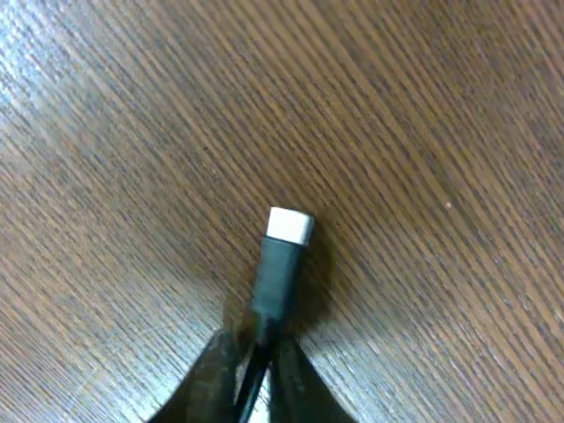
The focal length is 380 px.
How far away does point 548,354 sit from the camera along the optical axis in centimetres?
9.9

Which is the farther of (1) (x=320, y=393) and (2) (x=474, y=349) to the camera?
(2) (x=474, y=349)

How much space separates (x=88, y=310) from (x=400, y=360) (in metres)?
0.082

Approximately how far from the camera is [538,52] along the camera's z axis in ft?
0.272

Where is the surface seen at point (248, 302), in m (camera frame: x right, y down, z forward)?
(-0.009, 0.023, 0.095)

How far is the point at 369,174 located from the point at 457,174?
2.0 centimetres

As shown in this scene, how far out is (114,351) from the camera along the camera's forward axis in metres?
0.100

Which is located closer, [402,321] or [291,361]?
[291,361]

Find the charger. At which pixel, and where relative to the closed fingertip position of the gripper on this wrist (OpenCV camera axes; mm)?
[276, 276], offset (5, -19, -6)

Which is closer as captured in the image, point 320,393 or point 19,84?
point 320,393

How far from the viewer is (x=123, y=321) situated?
0.098 metres

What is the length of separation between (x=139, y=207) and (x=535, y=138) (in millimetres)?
92

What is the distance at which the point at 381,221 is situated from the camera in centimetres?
9.1

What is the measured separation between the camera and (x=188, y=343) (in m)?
0.099

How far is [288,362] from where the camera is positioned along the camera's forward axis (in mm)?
75

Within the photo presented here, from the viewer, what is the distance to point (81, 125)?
0.087 metres

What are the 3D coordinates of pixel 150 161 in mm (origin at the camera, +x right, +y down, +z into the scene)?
(-31, -12, 89)

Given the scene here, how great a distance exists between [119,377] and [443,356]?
0.086 meters
